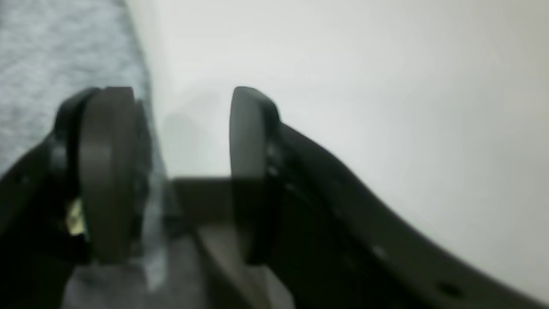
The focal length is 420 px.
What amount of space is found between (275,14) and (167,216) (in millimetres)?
62

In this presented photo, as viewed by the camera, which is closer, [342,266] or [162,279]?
[342,266]

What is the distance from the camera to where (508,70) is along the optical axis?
0.365ft

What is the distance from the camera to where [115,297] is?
10.6 centimetres

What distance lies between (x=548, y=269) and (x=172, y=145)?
95 mm

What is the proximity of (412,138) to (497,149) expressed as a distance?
0.063ft

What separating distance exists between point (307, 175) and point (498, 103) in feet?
0.197

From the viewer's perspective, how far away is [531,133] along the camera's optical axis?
11.1 cm

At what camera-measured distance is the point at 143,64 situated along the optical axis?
111 millimetres

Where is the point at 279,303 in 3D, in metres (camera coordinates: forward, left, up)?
(0.109, -0.001, -0.038)

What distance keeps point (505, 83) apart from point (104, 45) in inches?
4.06

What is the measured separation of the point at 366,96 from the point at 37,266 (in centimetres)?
8.5

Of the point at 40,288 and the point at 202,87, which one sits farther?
the point at 202,87

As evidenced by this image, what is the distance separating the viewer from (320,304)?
7.7cm

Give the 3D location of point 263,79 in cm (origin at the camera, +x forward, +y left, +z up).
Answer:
(11.2, 0.4, 2.0)

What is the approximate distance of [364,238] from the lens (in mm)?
66

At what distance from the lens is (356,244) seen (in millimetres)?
65

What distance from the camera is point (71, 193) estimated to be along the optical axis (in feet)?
0.250

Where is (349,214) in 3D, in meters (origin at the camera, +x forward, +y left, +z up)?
(0.070, -0.012, -0.010)

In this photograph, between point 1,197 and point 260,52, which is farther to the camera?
point 260,52

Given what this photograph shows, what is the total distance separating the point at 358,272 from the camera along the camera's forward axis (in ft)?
0.211
